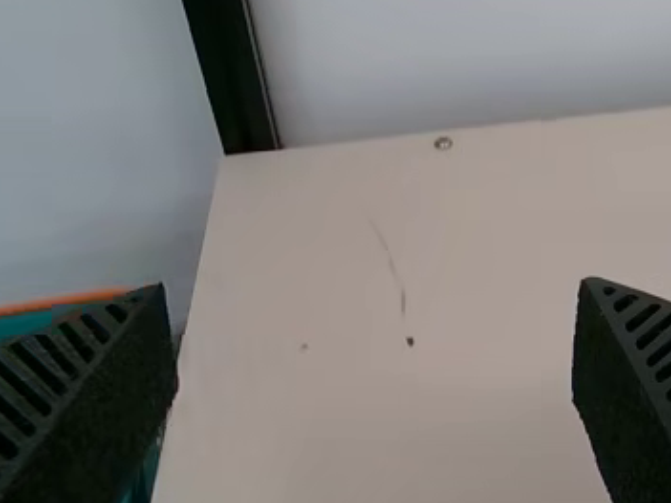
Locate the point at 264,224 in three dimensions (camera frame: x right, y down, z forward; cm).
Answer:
(-4.6, -1.7, 51.3)

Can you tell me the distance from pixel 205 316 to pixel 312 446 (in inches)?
4.75

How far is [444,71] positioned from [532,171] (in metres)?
0.127

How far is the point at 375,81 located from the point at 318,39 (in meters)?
0.056

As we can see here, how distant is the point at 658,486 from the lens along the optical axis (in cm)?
9.0

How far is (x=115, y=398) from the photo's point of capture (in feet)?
0.382

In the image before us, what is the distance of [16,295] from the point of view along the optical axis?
73.5 cm

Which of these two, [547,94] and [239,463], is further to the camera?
[547,94]

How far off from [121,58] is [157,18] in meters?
0.045

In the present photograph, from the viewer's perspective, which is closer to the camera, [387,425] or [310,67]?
[387,425]

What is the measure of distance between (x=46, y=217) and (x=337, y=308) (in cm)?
35.5

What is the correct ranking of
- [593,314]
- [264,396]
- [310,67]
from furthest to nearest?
[310,67], [264,396], [593,314]

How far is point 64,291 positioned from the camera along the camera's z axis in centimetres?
73.4

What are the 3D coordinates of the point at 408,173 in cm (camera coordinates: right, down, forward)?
(5.3, -5.6, 53.8)

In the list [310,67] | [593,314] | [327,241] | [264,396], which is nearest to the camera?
[593,314]

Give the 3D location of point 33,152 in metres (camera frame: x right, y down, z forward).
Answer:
(-0.244, -0.080, 0.642)

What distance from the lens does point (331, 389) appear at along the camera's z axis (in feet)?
1.281

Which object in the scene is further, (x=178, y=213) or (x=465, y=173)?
(x=178, y=213)

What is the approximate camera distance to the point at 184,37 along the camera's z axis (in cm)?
58.1

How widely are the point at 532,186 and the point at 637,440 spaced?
423 millimetres

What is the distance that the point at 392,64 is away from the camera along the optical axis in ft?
1.946

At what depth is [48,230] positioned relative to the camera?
68.9cm

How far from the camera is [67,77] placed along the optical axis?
0.601 m
